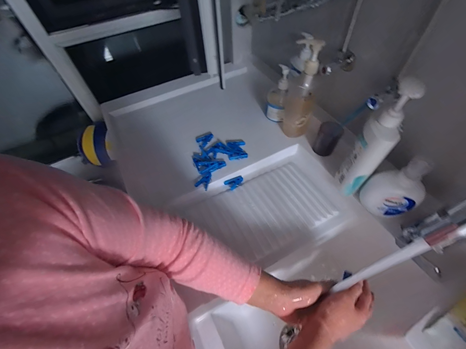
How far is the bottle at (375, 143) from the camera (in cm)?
46.2
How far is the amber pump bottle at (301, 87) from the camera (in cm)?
59.7
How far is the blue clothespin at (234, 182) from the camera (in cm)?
61.4
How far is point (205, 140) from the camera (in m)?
0.686
